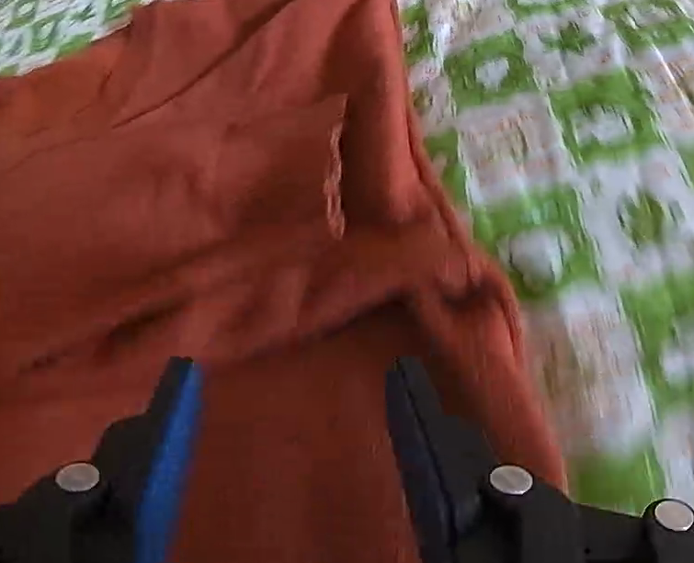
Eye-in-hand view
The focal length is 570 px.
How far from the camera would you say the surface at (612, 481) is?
5.1 inches
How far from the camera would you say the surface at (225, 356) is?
7.9 inches
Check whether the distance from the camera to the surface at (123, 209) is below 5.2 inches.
No
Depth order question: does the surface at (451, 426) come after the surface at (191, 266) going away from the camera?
No
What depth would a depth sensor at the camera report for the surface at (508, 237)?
7.3 inches
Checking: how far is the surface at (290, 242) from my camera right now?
8.4 inches
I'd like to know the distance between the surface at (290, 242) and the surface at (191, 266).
1.7 inches
